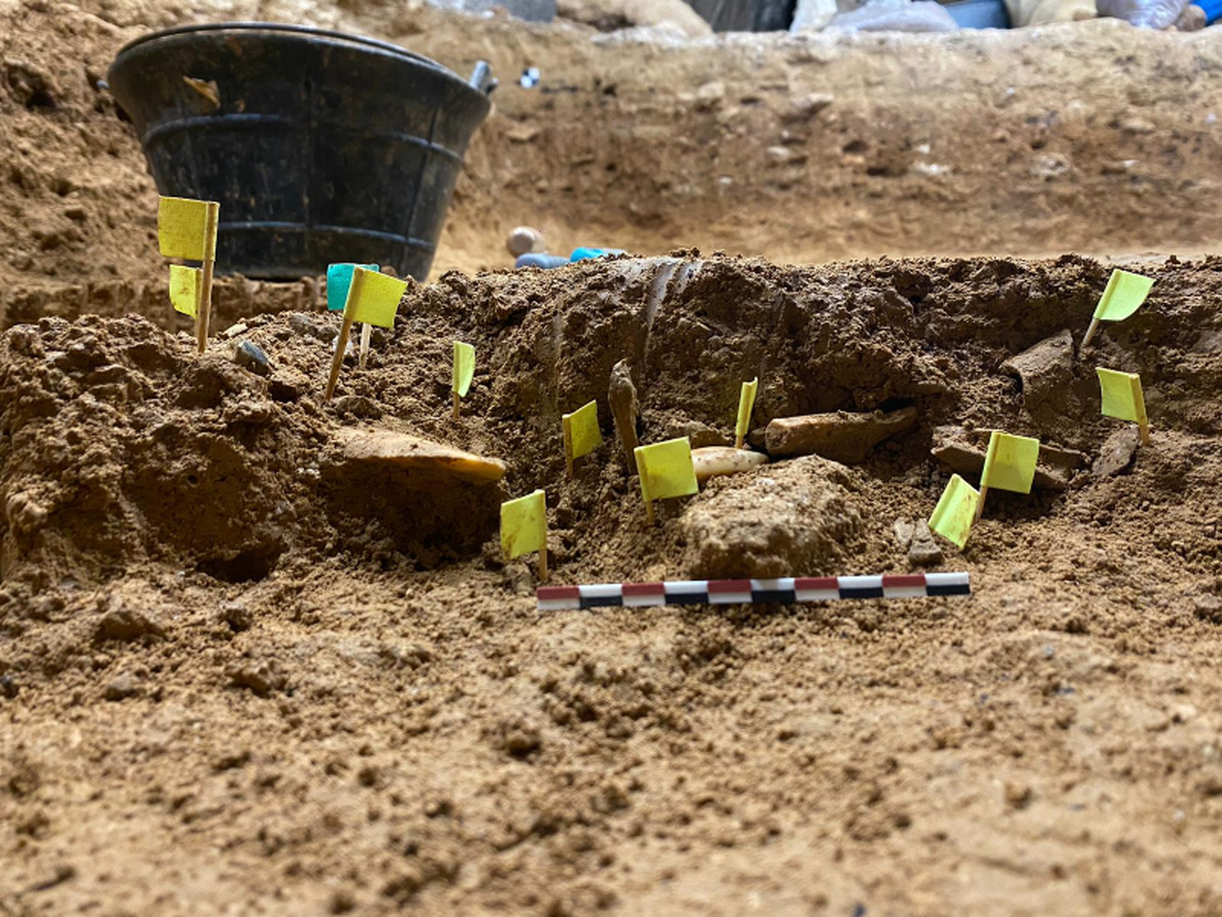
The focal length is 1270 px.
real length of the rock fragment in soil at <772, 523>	1.7 inches
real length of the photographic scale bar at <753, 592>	4.1 inches
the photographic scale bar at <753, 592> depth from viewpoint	11.9 inches
